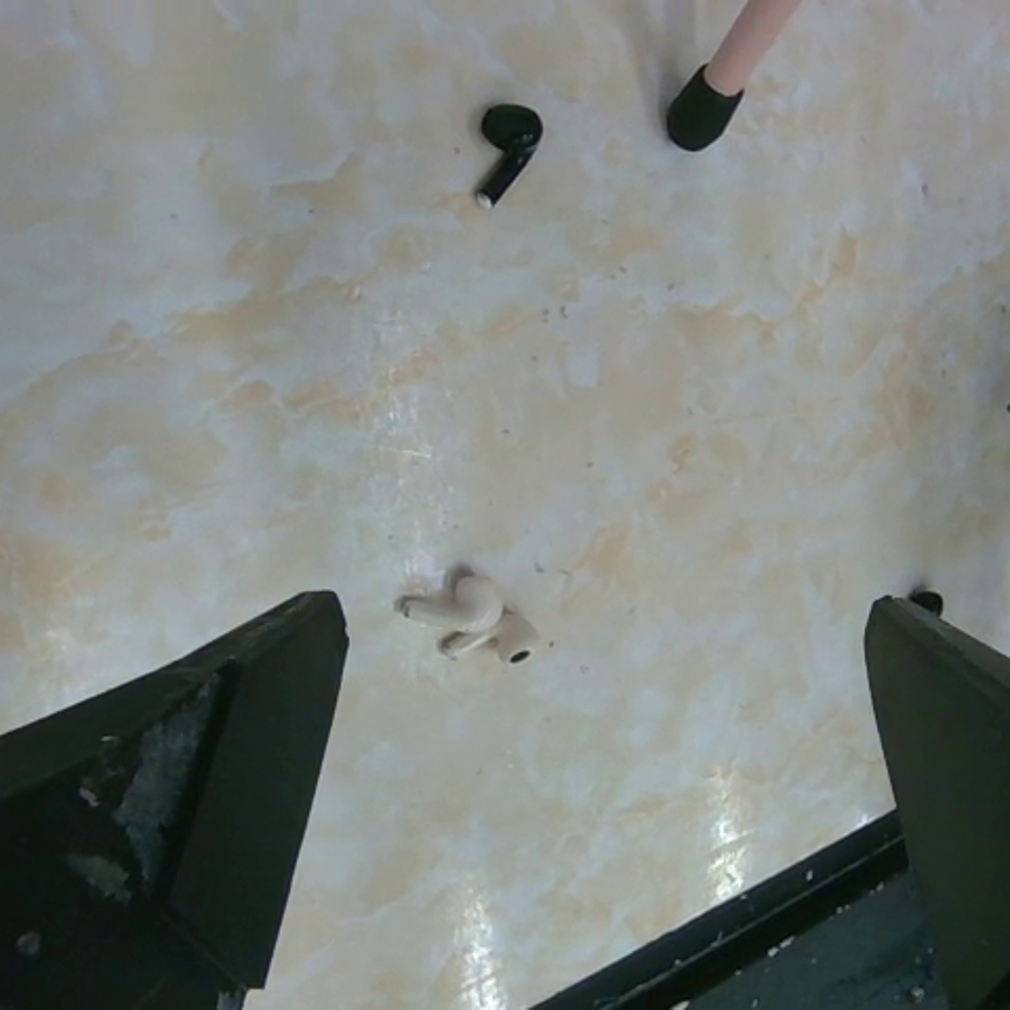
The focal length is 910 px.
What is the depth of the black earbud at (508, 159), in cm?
26.0
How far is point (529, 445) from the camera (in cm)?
31.0
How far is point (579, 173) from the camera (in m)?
0.302
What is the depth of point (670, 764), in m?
0.374
